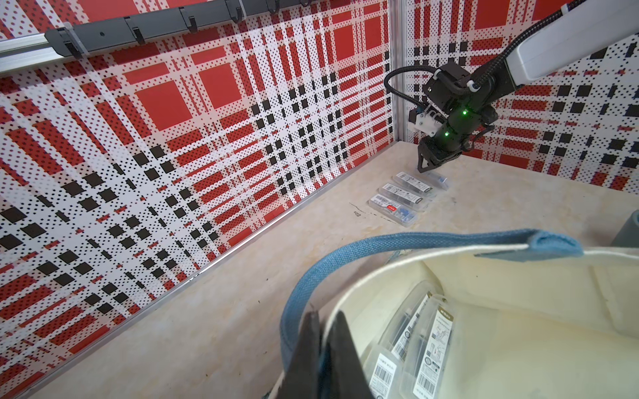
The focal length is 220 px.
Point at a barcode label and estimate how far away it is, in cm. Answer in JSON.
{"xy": [413, 198], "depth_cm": 56.4}
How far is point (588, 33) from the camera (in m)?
0.280
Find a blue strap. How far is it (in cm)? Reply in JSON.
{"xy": [555, 245], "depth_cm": 10.7}
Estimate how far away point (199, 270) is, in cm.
60.0
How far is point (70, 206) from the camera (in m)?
0.410
